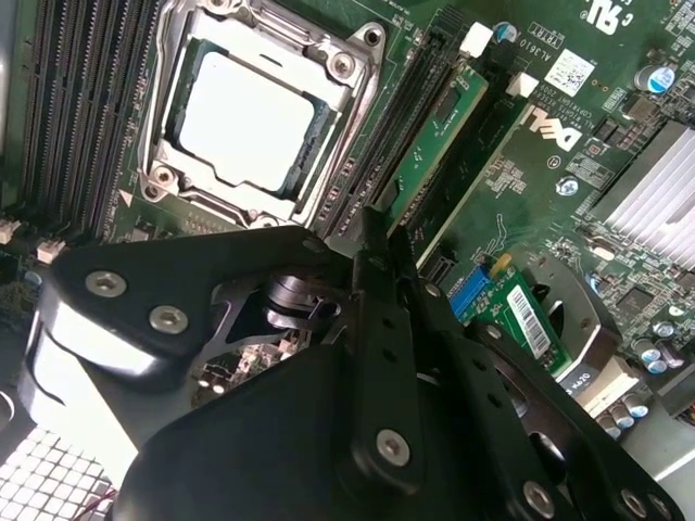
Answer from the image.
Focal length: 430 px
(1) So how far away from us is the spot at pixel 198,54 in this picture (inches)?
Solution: 5.9 inches
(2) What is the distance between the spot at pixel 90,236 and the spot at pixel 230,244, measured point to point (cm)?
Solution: 12.9 centimeters
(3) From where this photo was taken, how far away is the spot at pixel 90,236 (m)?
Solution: 0.194 meters
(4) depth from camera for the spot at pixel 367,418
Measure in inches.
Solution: 2.7 inches
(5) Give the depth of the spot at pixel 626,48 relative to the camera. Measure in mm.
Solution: 144 millimeters
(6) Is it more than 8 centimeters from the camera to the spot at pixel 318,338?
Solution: yes
